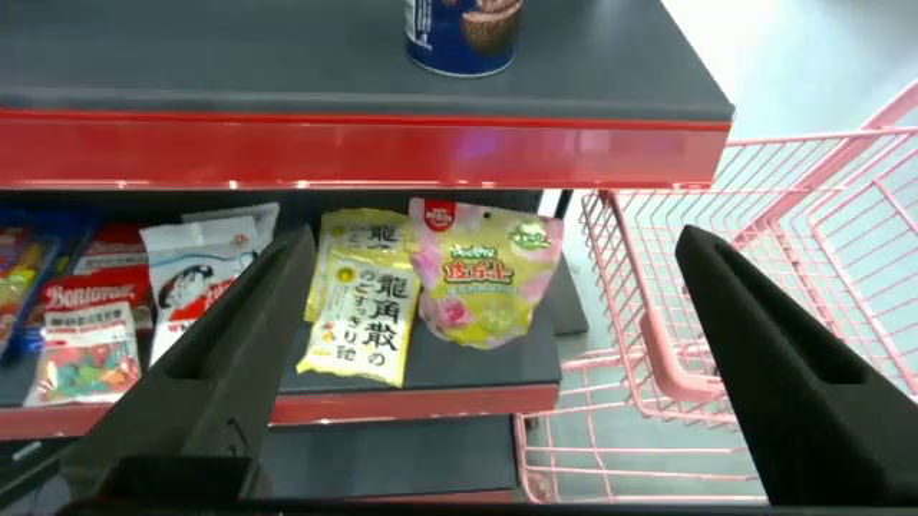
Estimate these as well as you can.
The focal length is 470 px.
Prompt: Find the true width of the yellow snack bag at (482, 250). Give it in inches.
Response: 6.1 in

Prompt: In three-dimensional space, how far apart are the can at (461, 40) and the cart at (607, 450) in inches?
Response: 36.9 in

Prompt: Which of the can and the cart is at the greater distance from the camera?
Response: the cart

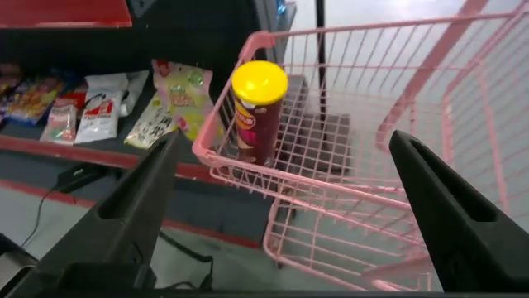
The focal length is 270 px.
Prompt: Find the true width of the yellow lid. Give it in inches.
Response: 2.6 in

